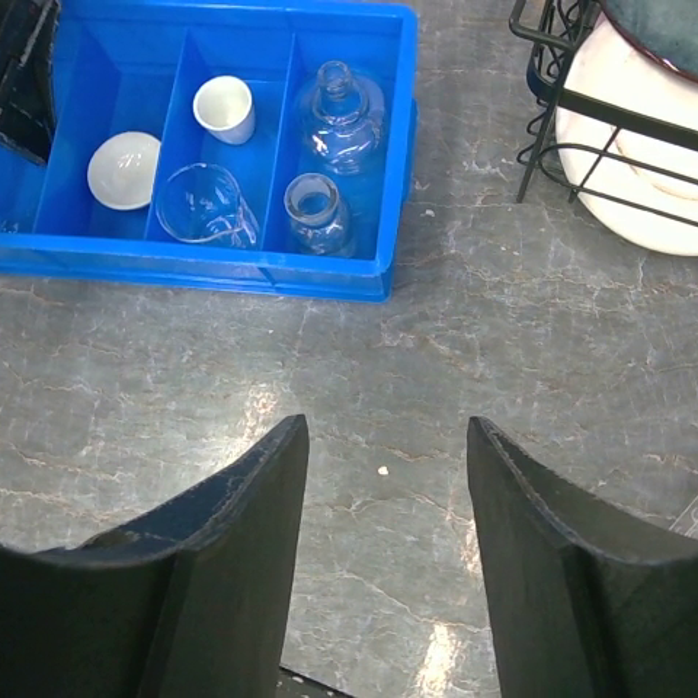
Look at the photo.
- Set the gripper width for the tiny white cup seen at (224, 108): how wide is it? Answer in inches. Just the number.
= 1.9
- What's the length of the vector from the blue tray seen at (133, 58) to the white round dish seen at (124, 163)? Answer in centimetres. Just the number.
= 9.6
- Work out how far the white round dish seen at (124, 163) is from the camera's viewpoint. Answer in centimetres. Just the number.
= 44.2
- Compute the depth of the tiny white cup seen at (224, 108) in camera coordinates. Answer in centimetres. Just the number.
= 44.1
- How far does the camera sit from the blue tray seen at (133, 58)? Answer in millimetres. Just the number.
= 464
